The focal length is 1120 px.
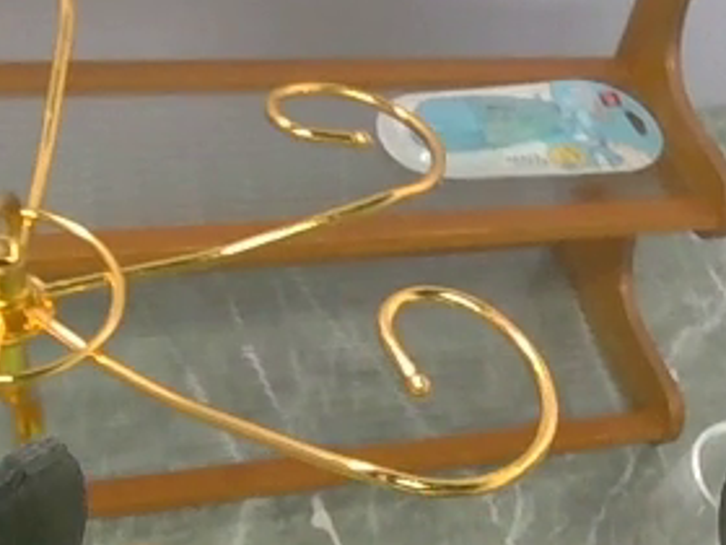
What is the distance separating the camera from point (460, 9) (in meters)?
0.756

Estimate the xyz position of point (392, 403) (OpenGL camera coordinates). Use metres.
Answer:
(0.019, -0.079, -0.668)

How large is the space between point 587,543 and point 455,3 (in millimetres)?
363

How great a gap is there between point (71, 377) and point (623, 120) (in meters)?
0.347

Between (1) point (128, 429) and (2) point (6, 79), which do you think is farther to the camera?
(1) point (128, 429)

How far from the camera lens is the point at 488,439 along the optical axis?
63.9cm

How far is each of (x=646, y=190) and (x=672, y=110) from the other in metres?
0.060

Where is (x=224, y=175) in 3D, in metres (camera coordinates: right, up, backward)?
(-0.067, 0.047, -0.564)

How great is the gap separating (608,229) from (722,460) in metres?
0.195

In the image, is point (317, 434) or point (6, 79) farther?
point (317, 434)

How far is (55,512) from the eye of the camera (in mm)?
141

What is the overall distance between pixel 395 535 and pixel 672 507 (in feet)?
0.558

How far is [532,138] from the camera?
607mm

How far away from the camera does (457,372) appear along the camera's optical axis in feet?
2.276

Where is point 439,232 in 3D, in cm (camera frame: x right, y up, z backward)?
(3.8, 1.9, -54.7)

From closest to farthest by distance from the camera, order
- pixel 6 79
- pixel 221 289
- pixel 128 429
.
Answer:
pixel 6 79 → pixel 128 429 → pixel 221 289

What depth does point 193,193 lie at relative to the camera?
1.806 feet

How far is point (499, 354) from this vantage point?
2.326 feet

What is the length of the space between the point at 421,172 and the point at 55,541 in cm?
45.2

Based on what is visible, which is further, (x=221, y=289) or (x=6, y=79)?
(x=221, y=289)

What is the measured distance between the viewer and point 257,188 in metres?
0.561

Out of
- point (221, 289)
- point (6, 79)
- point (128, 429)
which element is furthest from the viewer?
point (221, 289)

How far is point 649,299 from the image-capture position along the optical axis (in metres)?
0.768
